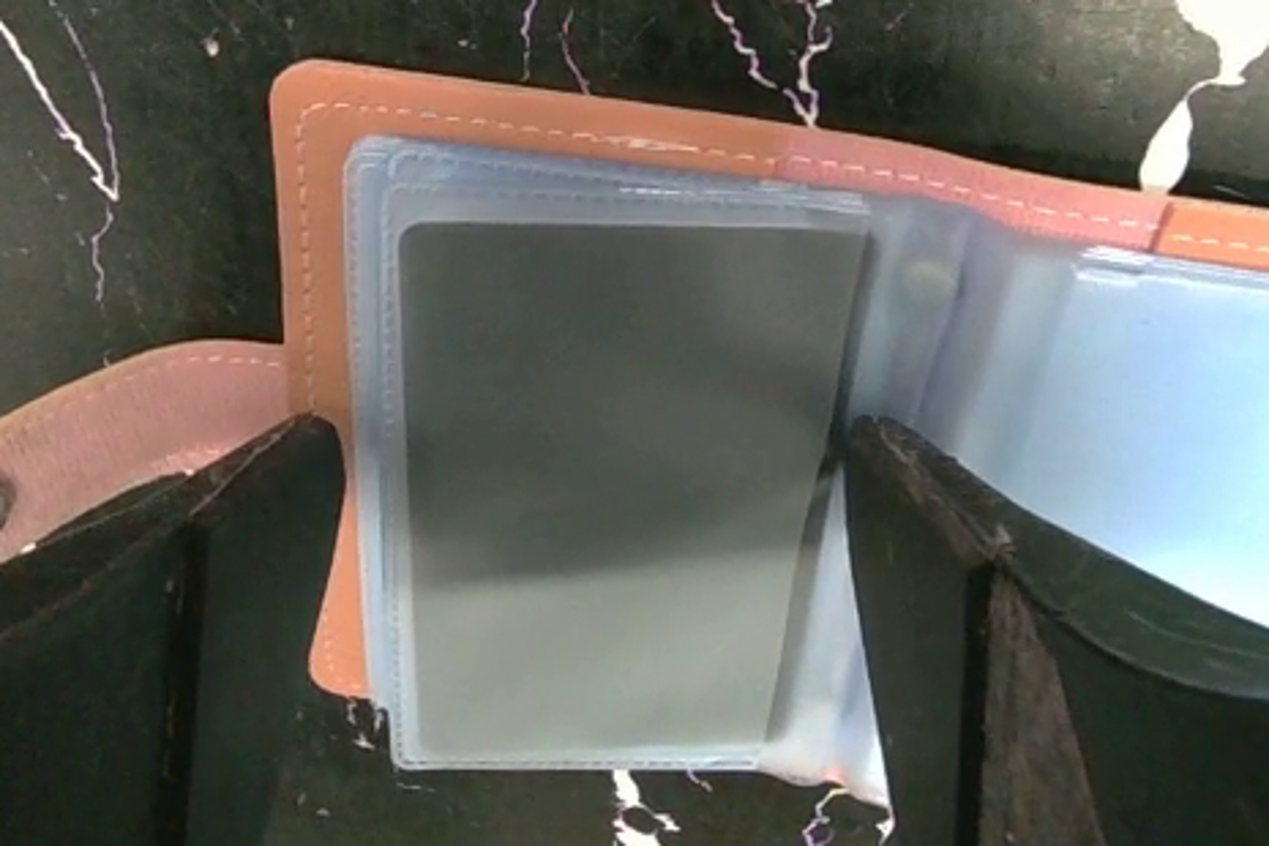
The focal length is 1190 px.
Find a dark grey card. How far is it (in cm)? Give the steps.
Pixel: (623, 347)
Edges: (407, 491), (811, 497)
Size in the image = √((811 - 407)² + (497 - 491)²) = 404 px
True size ≈ 5.4 cm
Distance = focal length · true size / size in the image = 1190 · 5.4 / 404 = 15.9 cm
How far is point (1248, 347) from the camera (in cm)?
13.6
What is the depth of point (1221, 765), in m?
0.056
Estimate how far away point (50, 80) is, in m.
0.144
